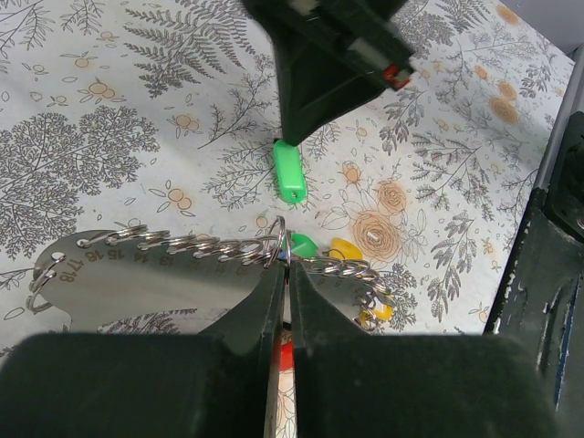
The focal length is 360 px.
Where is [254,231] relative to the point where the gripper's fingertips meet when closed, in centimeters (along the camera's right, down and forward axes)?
(-2.3, -1.3, 8.7)

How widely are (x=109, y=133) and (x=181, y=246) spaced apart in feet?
0.449

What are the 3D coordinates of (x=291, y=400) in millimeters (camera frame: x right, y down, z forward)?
(-2, 100, 200)

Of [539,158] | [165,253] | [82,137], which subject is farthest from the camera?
[539,158]

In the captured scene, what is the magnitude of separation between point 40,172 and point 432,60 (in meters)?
0.388

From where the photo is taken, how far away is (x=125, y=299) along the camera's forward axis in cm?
15.0

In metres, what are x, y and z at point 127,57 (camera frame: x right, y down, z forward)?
(-0.123, -0.123, 0.260)

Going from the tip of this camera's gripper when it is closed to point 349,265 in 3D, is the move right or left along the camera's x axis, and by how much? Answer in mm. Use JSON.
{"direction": "right", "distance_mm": 29}

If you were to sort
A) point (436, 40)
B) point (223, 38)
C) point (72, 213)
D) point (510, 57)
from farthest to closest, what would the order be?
point (510, 57), point (436, 40), point (223, 38), point (72, 213)

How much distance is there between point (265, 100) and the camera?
0.287 m

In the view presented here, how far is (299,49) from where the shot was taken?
18.0cm

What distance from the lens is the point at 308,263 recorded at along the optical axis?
0.161 meters

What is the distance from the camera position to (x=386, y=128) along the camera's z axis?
12.64 inches

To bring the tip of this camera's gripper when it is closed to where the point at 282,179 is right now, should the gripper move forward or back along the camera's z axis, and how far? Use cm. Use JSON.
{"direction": "forward", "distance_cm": 9.9}

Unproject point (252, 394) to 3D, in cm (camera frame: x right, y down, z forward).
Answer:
(-0.6, 2.6, 5.3)

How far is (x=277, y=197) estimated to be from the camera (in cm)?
25.3

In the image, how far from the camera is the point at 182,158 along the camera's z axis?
241 millimetres

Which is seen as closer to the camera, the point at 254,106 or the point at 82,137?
the point at 82,137

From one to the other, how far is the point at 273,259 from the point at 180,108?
0.166m

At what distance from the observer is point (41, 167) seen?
0.207 meters

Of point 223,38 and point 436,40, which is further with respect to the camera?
point 436,40

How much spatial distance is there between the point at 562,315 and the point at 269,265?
0.288m

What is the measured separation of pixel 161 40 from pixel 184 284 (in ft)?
0.725

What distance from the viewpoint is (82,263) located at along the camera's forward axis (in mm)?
131

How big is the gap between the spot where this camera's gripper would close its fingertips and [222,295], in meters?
0.032

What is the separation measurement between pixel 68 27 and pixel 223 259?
232 mm

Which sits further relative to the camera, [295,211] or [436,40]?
[436,40]
